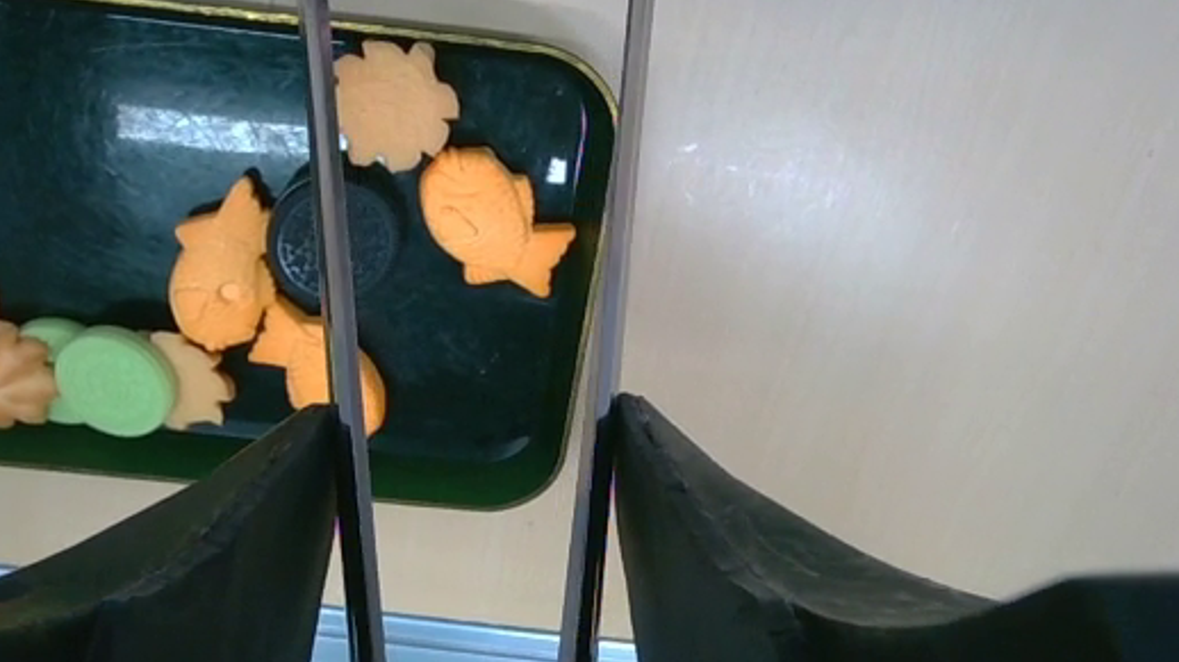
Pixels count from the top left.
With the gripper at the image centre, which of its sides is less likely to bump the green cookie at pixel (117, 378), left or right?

right

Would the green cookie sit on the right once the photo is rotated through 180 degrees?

yes

